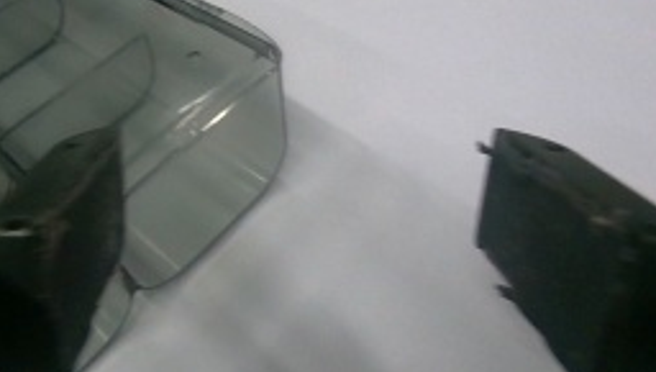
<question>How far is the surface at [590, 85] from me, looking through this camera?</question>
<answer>Around 19.3 centimeters.</answer>
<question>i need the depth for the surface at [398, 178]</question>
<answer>It's about 17.2 centimeters away.</answer>
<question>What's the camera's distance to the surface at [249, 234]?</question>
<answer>I'd estimate 16.1 centimeters.</answer>
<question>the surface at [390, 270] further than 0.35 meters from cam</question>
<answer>no</answer>
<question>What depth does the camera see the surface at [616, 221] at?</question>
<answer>I'd estimate 7.4 centimeters.</answer>
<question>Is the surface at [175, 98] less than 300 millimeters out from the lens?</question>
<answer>yes</answer>
